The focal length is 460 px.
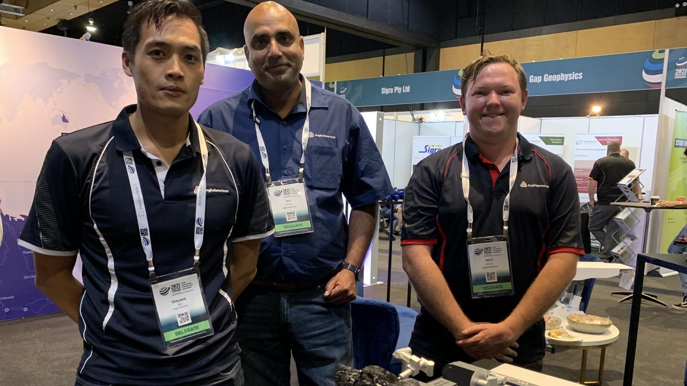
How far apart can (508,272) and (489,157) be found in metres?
0.37

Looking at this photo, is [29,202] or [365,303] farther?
[29,202]

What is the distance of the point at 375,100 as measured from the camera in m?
9.05

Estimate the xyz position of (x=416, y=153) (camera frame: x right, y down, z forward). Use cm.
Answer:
(156, -86, 991)

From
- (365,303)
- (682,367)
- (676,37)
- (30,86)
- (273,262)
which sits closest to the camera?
(273,262)

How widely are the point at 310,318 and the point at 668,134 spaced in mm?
6589

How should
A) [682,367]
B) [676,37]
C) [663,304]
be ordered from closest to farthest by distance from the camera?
[682,367], [663,304], [676,37]

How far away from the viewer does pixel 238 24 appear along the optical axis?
1105 cm

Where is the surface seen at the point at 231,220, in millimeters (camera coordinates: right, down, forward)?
(-272, 66, 1118)

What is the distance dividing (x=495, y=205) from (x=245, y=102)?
867 mm

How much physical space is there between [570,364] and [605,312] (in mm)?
1584

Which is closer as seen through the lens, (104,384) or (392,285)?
(104,384)

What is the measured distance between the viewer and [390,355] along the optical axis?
2.06 metres

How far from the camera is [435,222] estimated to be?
1510 mm

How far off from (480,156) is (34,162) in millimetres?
4137

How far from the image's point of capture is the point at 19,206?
4.08 m

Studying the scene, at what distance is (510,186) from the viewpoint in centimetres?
145

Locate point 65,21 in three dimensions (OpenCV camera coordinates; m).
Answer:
(-5.97, -3.69, 9.93)

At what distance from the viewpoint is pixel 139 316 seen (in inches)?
38.6

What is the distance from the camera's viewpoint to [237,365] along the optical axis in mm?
1121

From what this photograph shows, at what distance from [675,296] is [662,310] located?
0.75 metres

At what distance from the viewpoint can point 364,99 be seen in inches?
364

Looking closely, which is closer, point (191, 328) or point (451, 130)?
point (191, 328)
